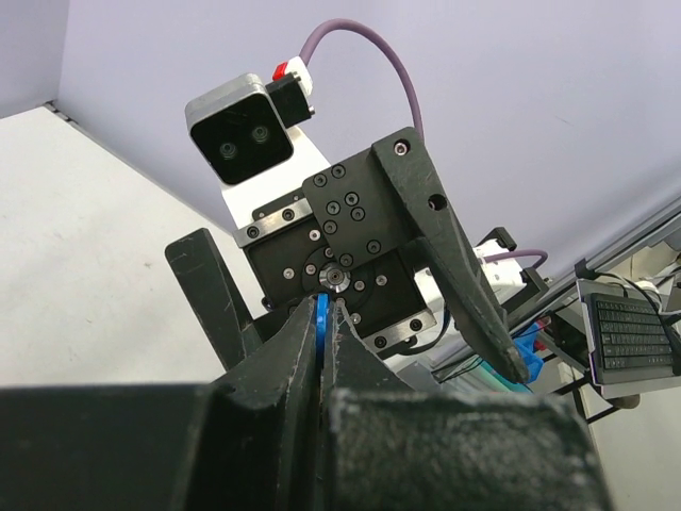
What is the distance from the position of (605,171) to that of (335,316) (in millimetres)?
713

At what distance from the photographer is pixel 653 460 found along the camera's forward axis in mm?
2077

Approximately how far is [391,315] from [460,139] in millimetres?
567

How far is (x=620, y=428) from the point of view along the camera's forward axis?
7.442 ft

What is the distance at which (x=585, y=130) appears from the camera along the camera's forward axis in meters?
0.64

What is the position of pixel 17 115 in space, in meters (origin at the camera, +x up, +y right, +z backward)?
(0.277, -0.614, -0.792)

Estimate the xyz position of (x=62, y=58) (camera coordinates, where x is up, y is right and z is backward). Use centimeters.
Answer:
(40.8, -55.7, -83.3)

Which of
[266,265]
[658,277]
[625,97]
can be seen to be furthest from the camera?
[658,277]

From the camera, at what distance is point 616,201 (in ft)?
2.25

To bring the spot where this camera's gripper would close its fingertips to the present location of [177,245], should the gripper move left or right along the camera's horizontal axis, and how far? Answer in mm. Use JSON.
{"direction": "left", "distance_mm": 72}

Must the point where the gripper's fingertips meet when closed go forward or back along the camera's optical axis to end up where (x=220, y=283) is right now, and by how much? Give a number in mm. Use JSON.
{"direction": "forward", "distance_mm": 38}

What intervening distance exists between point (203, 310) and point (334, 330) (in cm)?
9.4

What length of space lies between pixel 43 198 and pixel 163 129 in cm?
26.7

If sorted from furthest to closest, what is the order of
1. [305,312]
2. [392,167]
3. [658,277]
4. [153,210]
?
[153,210] → [658,277] → [392,167] → [305,312]

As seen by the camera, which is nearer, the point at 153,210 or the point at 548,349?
the point at 153,210

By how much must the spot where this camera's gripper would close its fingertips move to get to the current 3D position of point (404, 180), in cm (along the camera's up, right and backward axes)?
(5.2, 3.4, -3.6)

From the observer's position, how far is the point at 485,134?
0.69m

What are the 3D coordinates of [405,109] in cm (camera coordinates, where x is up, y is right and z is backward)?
(25.5, 11.4, -70.4)

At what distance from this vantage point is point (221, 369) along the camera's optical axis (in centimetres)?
69.3

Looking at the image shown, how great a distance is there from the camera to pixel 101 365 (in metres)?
0.60

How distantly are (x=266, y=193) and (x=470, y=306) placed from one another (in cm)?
12.6

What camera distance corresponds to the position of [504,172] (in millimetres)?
714

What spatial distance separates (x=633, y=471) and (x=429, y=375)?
6.359 feet

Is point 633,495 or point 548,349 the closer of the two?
point 548,349

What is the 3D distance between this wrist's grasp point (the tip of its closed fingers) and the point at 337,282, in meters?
0.07

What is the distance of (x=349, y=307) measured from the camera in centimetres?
22.0
